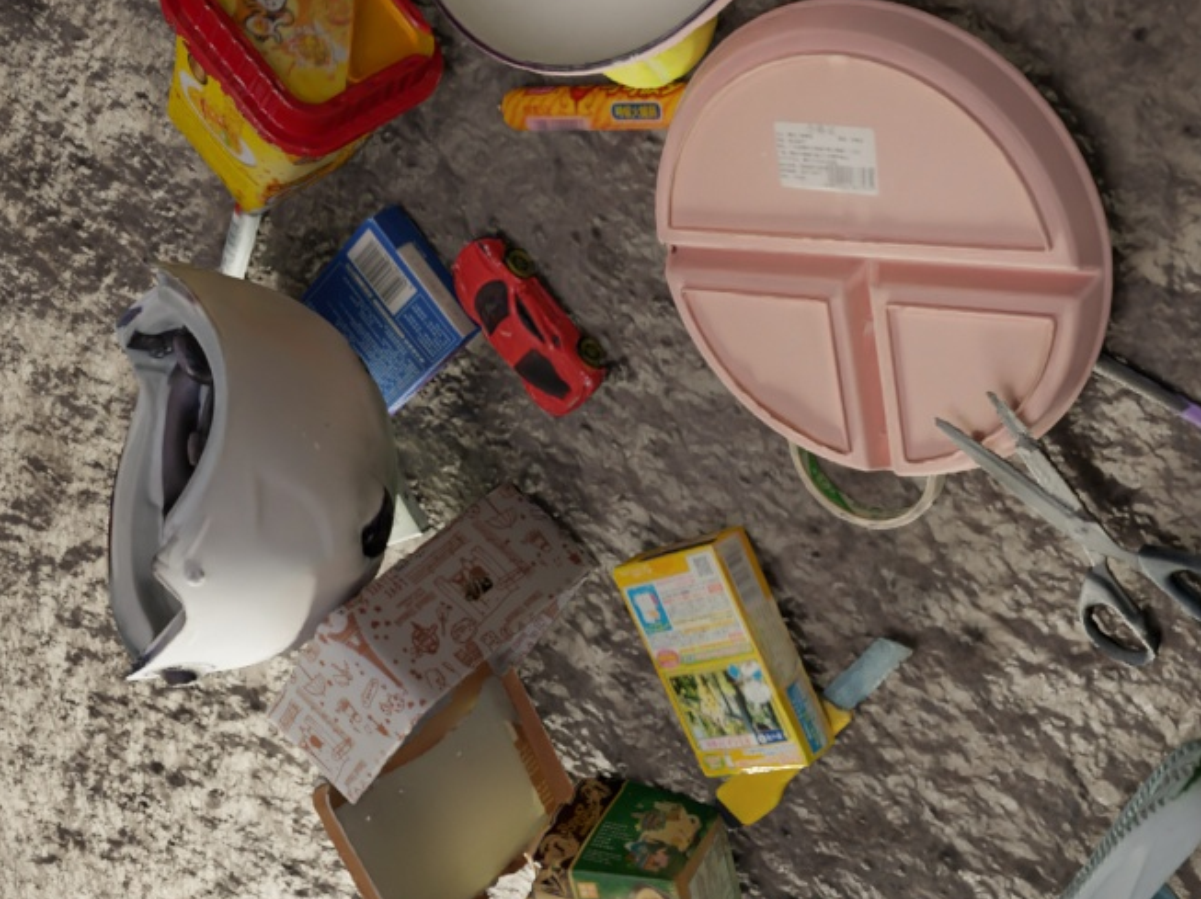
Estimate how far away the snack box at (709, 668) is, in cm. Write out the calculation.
Endpoints: (675, 547), (774, 770)
Actual span ~ 14.0 cm
Span in the image = sqrt((774 - 675)**2 + (770 - 547)**2) = 244 px
Focal length ~ 1690 px
Distance from the camera = focal length * actual span / span in the image = 1690 * 14.0 / 244 = 97.0 cm
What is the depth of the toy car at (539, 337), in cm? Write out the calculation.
Endpoints: (466, 244), (589, 399)
Actual span ~ 10.9 cm
Span in the image = sqrt((589 - 466)**2 + (399 - 244)**2) = 198 px
Distance from the camera = focal length * actual span / span in the image = 1690 * 10.9 / 198 = 93.0 cm
